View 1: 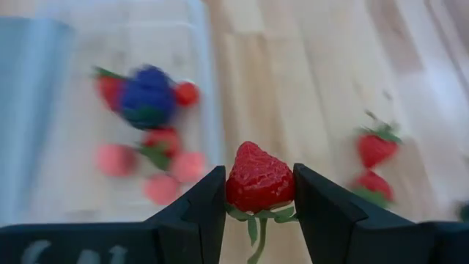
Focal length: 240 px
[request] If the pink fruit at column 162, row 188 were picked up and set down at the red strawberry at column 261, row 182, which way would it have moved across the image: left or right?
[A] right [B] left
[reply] A
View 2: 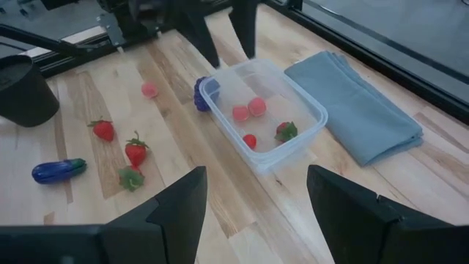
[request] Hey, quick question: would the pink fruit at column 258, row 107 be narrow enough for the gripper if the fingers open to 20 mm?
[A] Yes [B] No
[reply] B
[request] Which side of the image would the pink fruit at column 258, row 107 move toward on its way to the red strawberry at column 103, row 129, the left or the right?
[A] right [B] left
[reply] B
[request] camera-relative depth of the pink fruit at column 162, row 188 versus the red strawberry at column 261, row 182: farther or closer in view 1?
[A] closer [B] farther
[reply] B
